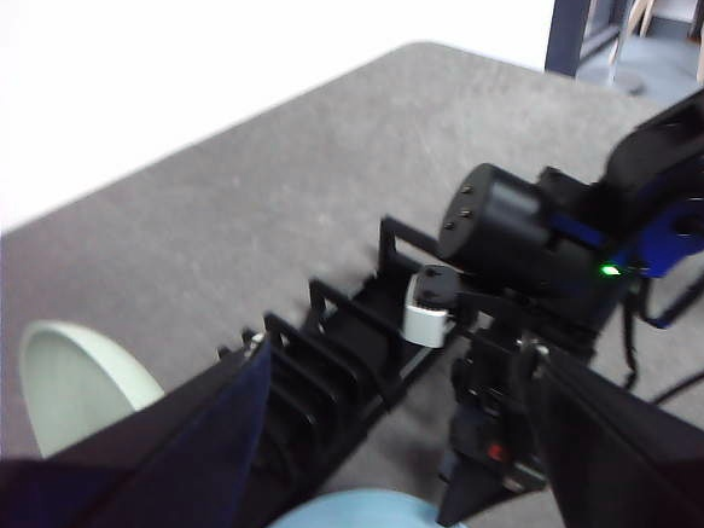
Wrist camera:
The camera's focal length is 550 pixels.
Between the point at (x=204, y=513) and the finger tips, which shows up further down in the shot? The point at (x=204, y=513) is further down in the shot.
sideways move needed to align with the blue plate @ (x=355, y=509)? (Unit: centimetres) Roughly 3.0 centimetres to the left.
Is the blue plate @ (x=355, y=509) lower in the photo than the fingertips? Yes.
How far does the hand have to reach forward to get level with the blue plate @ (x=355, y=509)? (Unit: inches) Approx. 7.9 inches.
